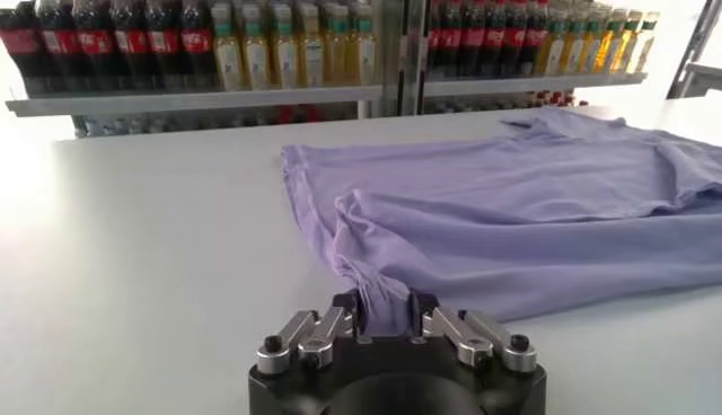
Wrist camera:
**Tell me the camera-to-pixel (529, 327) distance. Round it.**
10 in

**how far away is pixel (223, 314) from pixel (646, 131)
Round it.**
24 in

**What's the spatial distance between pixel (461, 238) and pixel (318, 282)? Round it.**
5 in

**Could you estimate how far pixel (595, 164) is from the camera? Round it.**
17 in

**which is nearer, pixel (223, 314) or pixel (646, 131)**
pixel (223, 314)

